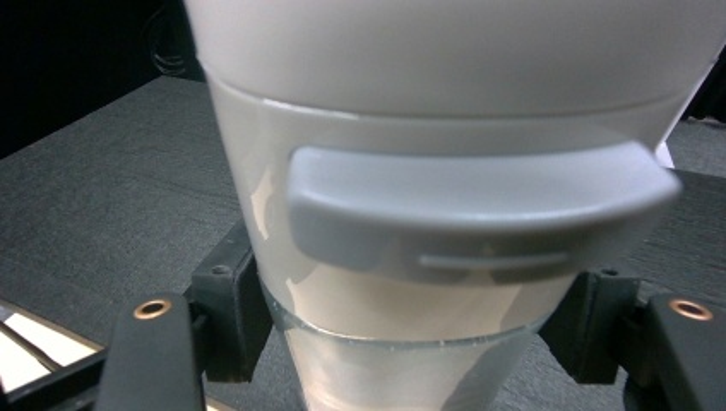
1. Between the surface at (x=214, y=319) and the surface at (x=67, y=187), which is at greater depth?
[A] the surface at (x=67, y=187)
[B] the surface at (x=214, y=319)
A
2. closer one? the surface at (x=48, y=256) / the surface at (x=125, y=189)
[A] the surface at (x=125, y=189)
[B] the surface at (x=48, y=256)
B
3. What's the depth to the surface at (x=29, y=238)?
[A] 7.8in
[B] 1.1in
[C] 4.1in
[D] 2.1in
A
